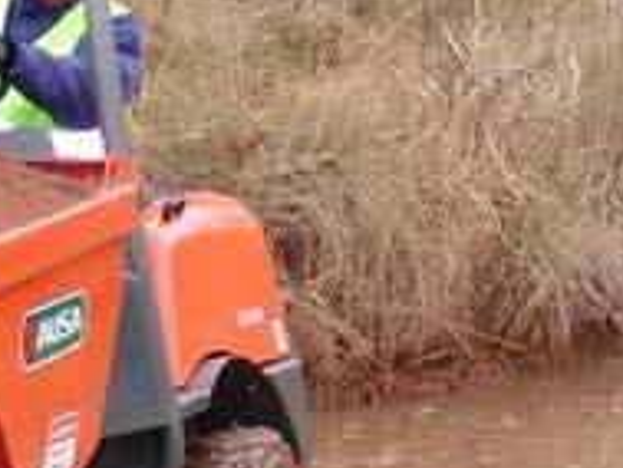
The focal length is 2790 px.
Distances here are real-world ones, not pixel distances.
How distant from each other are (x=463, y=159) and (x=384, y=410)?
3.26 ft

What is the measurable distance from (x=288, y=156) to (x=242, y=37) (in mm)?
864

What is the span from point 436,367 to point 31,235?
526 cm

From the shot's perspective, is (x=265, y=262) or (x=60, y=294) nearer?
(x=60, y=294)

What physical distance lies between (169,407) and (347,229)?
3.97 metres

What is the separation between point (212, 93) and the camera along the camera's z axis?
9.71 m

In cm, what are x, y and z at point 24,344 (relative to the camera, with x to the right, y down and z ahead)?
(-46, 18, 447)

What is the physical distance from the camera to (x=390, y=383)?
9378mm

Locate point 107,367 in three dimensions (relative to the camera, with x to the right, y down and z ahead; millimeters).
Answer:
(-364, 238, 4974)

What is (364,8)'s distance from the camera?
11.3 metres

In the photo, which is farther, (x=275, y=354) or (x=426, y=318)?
(x=426, y=318)

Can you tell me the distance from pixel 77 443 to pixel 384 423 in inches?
166

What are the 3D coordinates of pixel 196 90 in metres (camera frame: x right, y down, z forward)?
(-0.40, -0.50, 9.78)

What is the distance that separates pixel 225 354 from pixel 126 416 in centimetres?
69

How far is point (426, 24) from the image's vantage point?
11.1 metres

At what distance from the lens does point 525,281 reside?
9.66 metres

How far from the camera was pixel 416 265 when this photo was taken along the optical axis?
936cm

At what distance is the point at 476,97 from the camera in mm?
9892

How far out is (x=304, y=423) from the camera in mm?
6533

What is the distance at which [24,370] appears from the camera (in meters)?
4.48

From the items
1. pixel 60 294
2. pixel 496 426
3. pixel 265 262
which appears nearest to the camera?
pixel 60 294

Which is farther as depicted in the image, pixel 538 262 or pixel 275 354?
pixel 538 262

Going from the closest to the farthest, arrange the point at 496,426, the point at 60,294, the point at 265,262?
1. the point at 60,294
2. the point at 265,262
3. the point at 496,426
